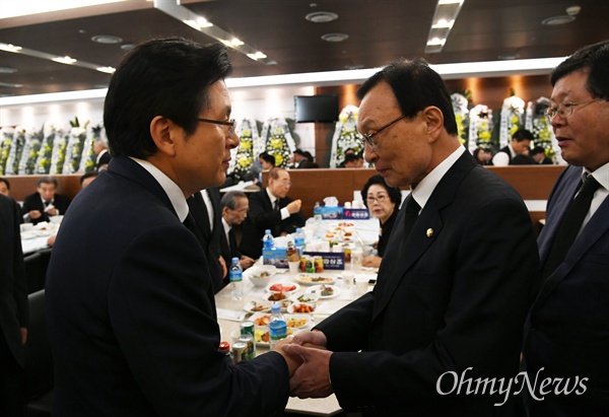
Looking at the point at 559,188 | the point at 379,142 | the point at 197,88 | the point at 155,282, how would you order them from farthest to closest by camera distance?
the point at 559,188, the point at 379,142, the point at 197,88, the point at 155,282

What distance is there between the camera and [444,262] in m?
1.14

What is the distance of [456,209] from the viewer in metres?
1.17

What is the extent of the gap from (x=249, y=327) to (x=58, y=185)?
6.73 meters

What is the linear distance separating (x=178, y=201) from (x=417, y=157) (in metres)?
0.71

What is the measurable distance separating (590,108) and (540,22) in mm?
5361

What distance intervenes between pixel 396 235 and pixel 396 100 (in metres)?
0.46

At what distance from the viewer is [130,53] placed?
1.04 meters

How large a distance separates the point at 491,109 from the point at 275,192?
27.5ft

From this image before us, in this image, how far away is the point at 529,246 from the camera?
1.08 metres

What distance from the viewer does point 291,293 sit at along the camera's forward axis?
270cm

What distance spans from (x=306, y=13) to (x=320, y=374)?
15.5 feet

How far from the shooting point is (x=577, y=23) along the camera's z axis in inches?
232

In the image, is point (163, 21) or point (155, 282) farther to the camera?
point (163, 21)

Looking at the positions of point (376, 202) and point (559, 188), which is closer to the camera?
point (559, 188)

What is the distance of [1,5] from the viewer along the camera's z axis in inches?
203

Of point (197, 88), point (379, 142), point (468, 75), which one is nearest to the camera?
point (197, 88)

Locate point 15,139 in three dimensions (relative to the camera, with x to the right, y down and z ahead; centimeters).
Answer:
(-966, -231, 1423)

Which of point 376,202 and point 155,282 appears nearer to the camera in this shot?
point 155,282

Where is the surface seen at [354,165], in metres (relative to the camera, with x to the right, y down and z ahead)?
(0.91, -0.78, 7.75)

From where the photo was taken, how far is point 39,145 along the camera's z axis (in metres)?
14.1

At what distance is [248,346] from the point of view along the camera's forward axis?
1710mm

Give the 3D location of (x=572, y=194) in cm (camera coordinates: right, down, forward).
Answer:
(110, -6, 174)
